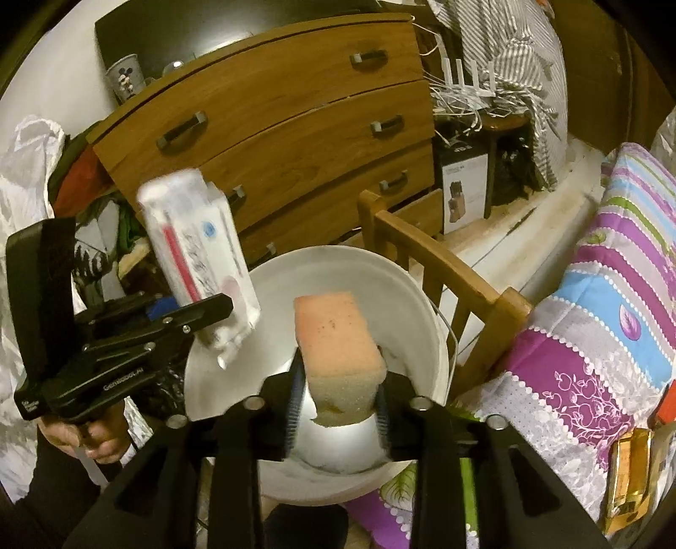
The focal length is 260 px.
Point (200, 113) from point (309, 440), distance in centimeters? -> 58.1
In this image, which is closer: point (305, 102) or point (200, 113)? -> point (200, 113)
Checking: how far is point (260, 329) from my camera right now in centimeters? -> 32.3
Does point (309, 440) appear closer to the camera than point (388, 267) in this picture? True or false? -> false
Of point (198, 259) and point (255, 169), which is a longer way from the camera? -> point (255, 169)
